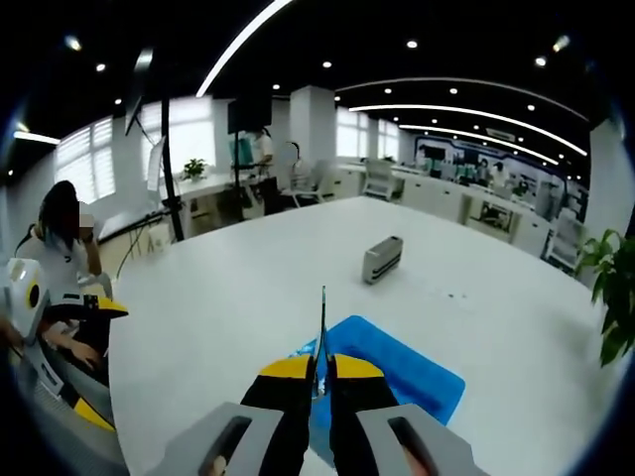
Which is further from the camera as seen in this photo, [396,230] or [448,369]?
[396,230]

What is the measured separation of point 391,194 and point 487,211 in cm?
271.0

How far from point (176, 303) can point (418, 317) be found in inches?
17.29

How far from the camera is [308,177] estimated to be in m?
2.156

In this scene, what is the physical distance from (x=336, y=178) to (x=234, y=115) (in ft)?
7.328

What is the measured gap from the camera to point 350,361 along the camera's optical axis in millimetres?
94

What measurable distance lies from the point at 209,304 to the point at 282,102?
16.569 ft

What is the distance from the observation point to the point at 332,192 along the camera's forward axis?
3594mm

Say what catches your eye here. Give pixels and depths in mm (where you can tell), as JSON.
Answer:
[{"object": "tweezers", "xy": [322, 327]}, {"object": "container", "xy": [412, 375], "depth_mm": 198}]

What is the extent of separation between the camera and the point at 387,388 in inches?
2.62

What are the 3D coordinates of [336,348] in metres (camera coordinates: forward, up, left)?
(0.251, -0.122, -0.021)

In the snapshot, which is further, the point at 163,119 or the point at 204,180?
the point at 204,180

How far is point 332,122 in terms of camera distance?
12.432 feet

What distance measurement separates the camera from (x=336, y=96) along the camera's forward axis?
3752mm

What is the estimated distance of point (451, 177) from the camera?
4.243 meters

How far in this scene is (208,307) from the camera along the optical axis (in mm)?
326

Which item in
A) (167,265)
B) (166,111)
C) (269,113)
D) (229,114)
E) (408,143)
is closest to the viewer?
(167,265)

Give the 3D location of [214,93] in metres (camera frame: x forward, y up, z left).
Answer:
(2.938, 3.272, 2.149)
